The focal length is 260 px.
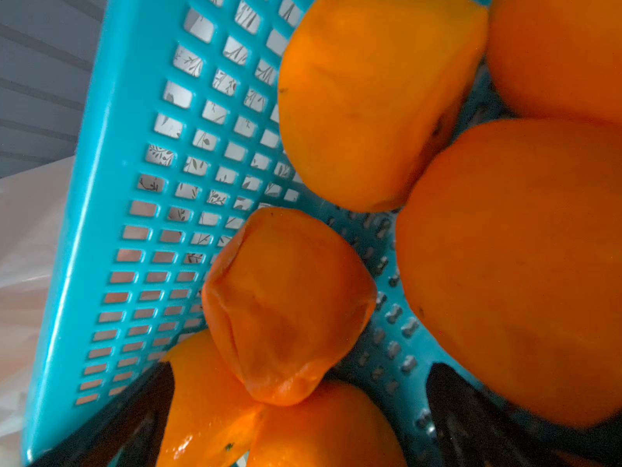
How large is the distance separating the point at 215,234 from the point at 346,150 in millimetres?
75

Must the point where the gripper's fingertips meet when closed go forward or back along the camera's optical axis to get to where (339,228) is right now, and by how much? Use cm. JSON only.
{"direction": "forward", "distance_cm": 4.8}

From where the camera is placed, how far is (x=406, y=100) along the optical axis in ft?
0.217

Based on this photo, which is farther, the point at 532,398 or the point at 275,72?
the point at 275,72

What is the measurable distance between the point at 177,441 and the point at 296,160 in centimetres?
12.0

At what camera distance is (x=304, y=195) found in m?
0.141

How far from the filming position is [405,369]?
0.423 ft

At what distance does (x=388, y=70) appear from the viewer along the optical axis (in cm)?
6.5

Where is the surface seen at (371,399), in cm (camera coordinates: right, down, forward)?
(3.1, 7.9, 13.7)

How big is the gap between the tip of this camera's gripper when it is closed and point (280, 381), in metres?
0.011

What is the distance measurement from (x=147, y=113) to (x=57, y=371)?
0.363 feet

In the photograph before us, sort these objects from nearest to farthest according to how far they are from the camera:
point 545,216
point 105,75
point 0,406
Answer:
1. point 545,216
2. point 105,75
3. point 0,406

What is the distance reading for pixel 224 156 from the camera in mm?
103

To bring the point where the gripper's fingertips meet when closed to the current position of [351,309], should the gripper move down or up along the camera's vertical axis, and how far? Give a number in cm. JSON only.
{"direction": "up", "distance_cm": 2.3}

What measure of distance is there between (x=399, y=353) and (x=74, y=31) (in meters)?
0.347

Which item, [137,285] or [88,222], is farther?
[137,285]

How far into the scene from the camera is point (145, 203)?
99mm

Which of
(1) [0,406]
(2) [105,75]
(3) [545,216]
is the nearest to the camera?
(3) [545,216]

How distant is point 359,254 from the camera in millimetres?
138

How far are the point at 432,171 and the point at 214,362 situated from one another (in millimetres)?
122

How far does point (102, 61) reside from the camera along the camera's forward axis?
2.79 inches

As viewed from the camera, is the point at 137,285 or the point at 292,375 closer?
the point at 292,375

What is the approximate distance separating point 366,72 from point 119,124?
0.074 m

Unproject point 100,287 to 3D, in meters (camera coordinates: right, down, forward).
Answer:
(-0.083, 0.020, 0.101)

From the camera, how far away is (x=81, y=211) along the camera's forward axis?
0.276 feet

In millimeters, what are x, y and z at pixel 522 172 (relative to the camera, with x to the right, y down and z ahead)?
(43, -12, 55)

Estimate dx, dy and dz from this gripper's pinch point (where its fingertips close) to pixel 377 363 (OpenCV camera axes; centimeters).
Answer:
(3.6, 1.3, 3.9)
